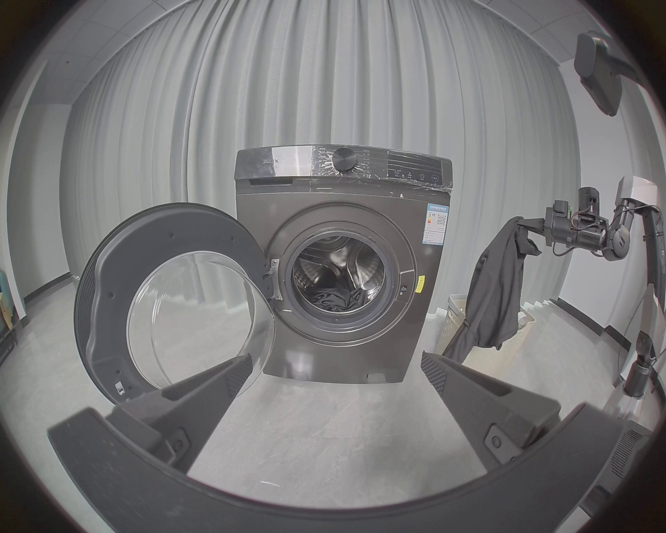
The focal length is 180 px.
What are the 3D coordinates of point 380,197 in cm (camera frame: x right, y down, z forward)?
(11.7, -17.2, 42.7)

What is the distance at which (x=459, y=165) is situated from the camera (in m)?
0.83

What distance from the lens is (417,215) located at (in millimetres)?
439

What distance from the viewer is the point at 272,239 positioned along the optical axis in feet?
1.59

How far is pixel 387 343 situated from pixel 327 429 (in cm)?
37.5

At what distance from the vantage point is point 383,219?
0.45 m

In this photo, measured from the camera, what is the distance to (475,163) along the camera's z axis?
0.82m

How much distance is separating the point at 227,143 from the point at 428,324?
166.6 centimetres

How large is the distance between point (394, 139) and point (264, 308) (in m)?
1.00

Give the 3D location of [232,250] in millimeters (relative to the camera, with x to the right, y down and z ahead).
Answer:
(-218, -32, 358)

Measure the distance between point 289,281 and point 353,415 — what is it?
0.54 m

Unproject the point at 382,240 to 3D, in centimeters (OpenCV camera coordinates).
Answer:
(13.3, -6.7, 47.9)

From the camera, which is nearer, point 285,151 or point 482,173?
point 285,151

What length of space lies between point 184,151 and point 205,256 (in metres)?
1.07

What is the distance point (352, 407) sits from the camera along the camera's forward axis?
0.57 m

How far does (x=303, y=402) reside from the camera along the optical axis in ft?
1.91

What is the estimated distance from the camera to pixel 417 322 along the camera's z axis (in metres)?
0.55

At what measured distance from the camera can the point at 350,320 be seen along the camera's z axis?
584mm

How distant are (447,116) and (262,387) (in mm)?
1704

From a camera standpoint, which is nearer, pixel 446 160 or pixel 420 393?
pixel 446 160

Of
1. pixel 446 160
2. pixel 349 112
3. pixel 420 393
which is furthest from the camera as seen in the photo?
pixel 349 112

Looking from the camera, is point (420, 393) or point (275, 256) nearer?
point (275, 256)

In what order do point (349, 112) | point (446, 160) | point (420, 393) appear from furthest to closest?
point (349, 112) → point (420, 393) → point (446, 160)
